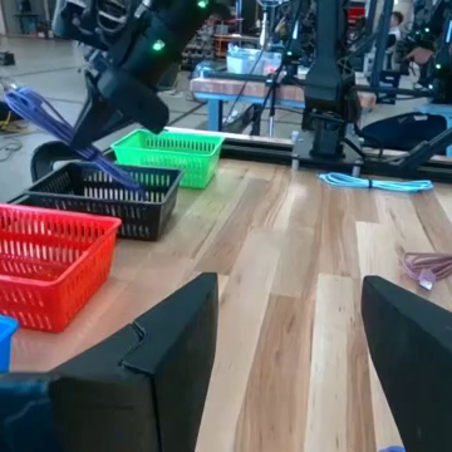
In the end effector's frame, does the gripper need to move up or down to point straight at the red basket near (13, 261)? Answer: down
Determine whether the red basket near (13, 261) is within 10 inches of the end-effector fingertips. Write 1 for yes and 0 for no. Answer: 0
